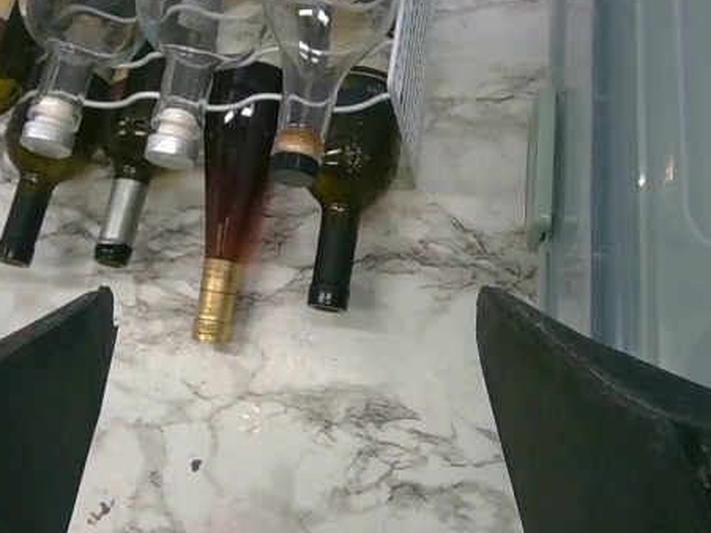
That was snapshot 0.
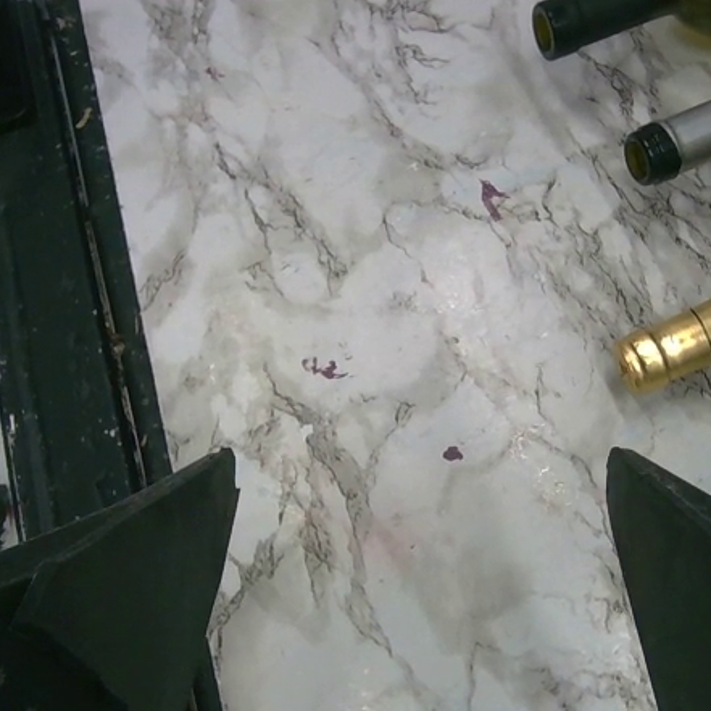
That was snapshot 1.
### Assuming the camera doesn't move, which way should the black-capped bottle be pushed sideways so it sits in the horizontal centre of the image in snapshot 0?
Right.

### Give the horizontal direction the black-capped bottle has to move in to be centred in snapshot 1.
Left.

